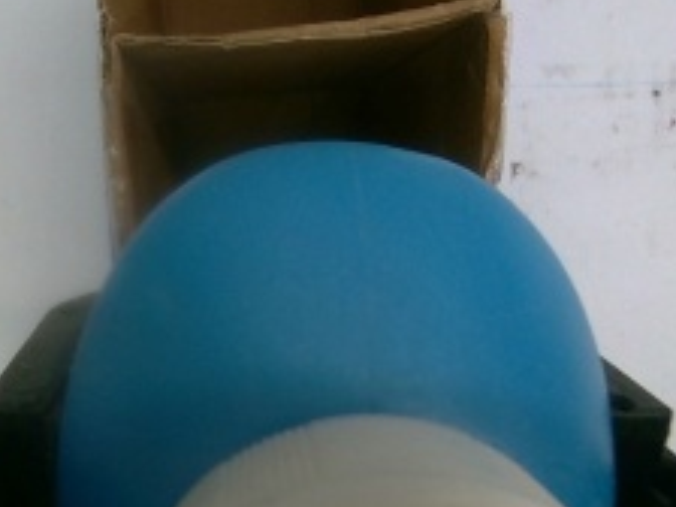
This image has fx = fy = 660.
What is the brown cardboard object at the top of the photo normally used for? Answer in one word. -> Storage
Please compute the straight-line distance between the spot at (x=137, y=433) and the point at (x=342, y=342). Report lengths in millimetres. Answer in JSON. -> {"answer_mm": 24}
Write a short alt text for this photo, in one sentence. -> A rounded blue object with a whitish part at the bottom is seen close up in front of a brown cardboard box.
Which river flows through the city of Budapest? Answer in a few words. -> The Danube
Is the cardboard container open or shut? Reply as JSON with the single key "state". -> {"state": "open"}
